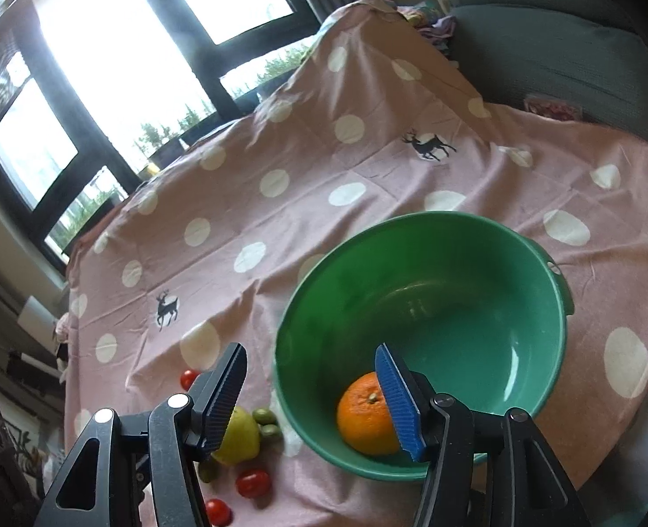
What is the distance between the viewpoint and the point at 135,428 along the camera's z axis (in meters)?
0.057

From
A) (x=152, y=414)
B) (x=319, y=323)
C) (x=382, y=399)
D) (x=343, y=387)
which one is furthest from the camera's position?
(x=319, y=323)

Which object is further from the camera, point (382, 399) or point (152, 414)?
point (382, 399)

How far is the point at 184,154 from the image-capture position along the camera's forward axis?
0.616 m

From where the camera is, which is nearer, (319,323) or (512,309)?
(512,309)

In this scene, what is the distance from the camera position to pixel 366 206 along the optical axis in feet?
1.339

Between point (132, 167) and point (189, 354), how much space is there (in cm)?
115.7

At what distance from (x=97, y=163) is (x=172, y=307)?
1012mm

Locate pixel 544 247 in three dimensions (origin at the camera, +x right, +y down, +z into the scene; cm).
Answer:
(24.9, -2.2, 23.1)

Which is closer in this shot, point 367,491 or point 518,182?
point 367,491

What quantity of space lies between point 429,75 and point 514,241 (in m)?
0.494

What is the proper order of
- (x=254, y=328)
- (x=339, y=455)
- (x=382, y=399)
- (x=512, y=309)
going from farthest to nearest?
(x=254, y=328) > (x=512, y=309) > (x=382, y=399) > (x=339, y=455)

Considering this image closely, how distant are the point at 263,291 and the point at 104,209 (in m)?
1.267

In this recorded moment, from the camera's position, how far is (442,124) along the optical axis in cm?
45.3

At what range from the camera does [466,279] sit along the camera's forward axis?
227 millimetres

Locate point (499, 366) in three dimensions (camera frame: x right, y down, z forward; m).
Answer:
(0.140, 0.079, 0.171)

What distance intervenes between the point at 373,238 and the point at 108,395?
1.789 feet

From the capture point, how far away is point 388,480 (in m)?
0.098

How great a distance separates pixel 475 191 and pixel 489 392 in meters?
0.258

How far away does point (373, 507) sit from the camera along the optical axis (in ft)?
0.392

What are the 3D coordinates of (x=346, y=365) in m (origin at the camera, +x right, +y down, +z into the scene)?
(0.022, 0.093, 0.236)

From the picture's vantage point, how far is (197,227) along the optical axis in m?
0.552

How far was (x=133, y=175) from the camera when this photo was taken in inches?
39.40
